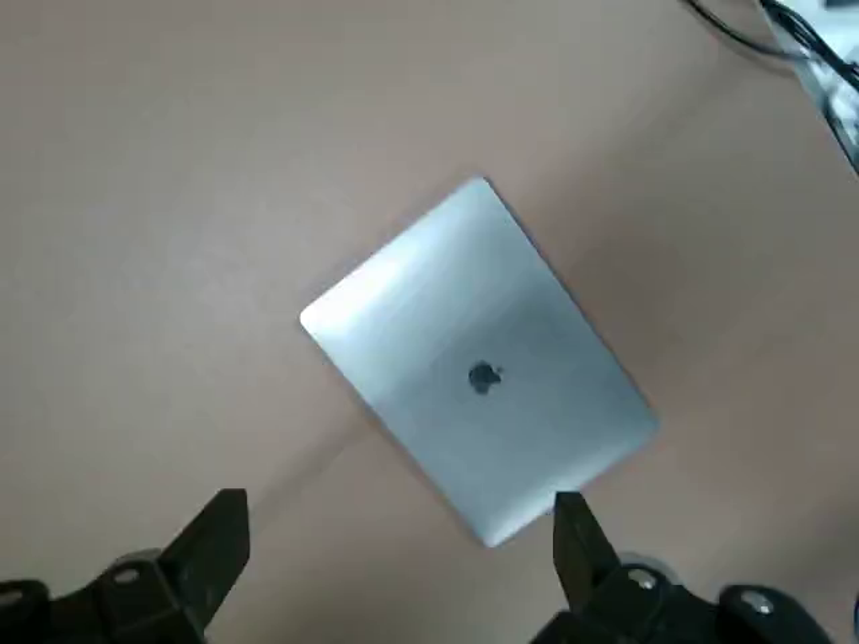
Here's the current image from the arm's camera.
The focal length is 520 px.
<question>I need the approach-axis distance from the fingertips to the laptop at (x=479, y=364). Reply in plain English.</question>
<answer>Measured along the approach axis, the fingertips are short of the laptop at (x=479, y=364) by 0.344 metres.</answer>
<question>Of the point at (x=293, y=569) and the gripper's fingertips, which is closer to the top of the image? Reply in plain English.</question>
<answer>The gripper's fingertips are nearer the top of the image than the point at (x=293, y=569).</answer>
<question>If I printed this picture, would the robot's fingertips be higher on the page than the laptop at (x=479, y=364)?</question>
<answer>No.</answer>
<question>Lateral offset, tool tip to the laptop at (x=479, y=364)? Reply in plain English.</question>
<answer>Measured sideways from the fingers, the position of the laptop at (x=479, y=364) is 0.048 metres to the right.</answer>
